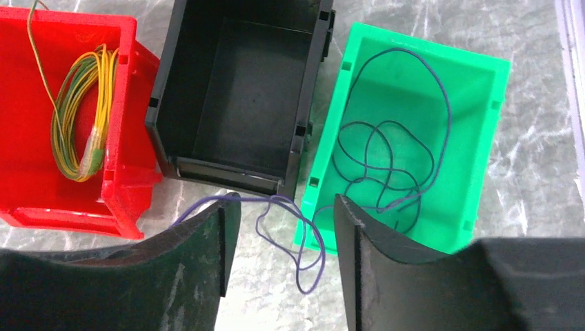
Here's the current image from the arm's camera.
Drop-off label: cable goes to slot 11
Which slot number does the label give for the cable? Slot 11
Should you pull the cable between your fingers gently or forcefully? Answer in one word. Gently
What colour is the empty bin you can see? The empty bin is black.
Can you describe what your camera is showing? Two dark gripper fingers are near a purplish cable above a speckled surface, with a red bin holding a yellow-green coil, an empty black bin and a green bin holding a dark cable.
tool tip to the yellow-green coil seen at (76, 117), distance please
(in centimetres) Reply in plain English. Distance is 27.2 cm.
